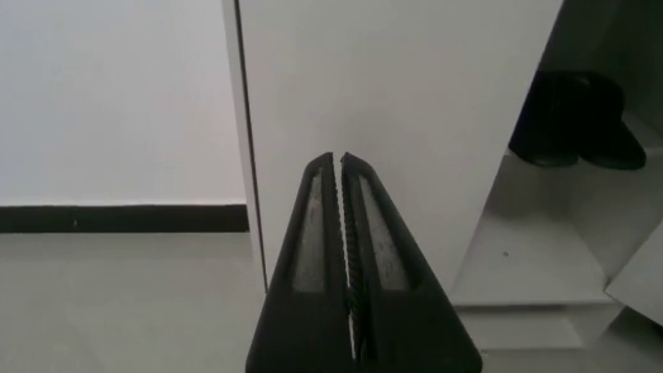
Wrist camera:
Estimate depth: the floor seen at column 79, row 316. approx. 62.2 centimeters
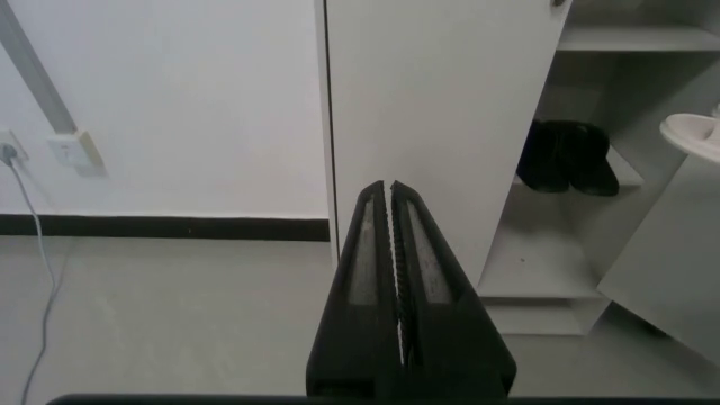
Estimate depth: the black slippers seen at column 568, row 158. approx. 54.9 centimeters
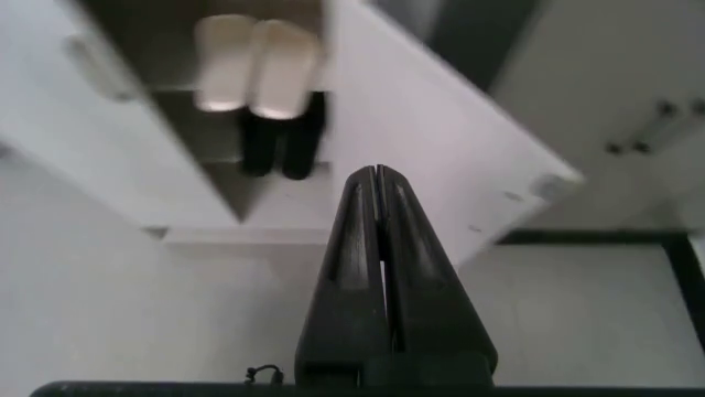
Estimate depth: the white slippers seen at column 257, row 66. approx. 54.7 centimeters
